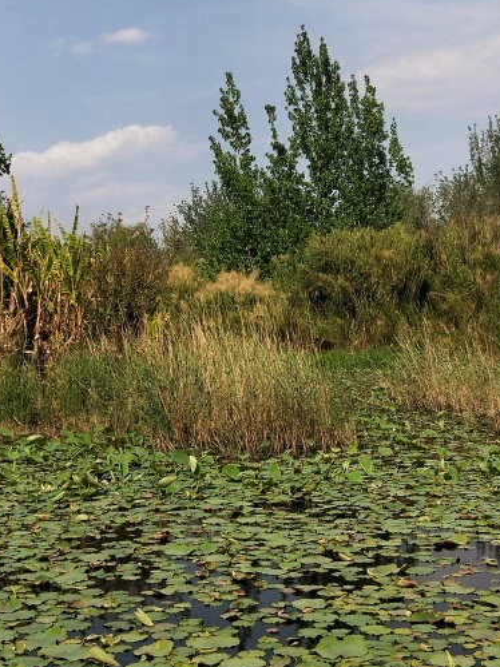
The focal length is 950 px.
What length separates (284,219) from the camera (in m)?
28.6

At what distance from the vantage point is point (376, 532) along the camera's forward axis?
5925 mm

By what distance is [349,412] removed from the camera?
10237 millimetres

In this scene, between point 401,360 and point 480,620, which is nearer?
point 480,620

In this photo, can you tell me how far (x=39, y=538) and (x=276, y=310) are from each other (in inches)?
480

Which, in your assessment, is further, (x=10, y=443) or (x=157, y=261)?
(x=157, y=261)

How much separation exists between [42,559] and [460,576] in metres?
2.37

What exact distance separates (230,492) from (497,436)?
333 centimetres

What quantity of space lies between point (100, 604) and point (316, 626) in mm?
1101

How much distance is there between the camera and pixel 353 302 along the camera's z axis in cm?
1869

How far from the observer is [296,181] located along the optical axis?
28.7m

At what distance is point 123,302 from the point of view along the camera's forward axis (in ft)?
43.4

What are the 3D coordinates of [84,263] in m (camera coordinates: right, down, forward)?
(-2.21, -0.93, 12.78)

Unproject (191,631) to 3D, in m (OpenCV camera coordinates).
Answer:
(-0.26, 1.35, 4.33)

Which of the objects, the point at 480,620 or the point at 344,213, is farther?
the point at 344,213

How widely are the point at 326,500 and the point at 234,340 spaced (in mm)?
3648

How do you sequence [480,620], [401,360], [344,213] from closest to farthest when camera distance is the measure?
1. [480,620]
2. [401,360]
3. [344,213]

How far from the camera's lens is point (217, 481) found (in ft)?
24.5

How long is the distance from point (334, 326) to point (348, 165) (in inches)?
451

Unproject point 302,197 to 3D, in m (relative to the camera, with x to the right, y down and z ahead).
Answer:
(1.58, -4.08, 28.60)

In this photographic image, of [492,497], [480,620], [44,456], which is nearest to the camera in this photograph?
[480,620]

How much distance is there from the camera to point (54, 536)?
596 centimetres

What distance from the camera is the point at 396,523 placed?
20.0 ft
